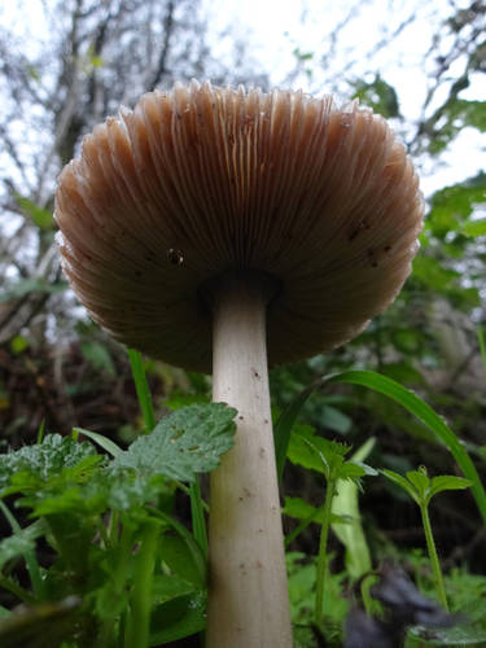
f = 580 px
The grass blade near [141, 389] is it farther from camera than the leaf with serrated edge near [183, 442]? (Y/N)
Y

What's the depth to the green leaf near [354, 526], in centimetres? Round it.
25 cm

What's the z-distance of the mushroom cap near [239, 217] from the camera, in centimetres? Round it.
17 cm

Please determine how far apart the green leaf near [354, 526] and the grass blade near [141, 389] are. Use centimetres. Round it.
13 cm

is the surface at [303, 158] behind the surface at [130, 494] depth-wise
(Y/N)
Y

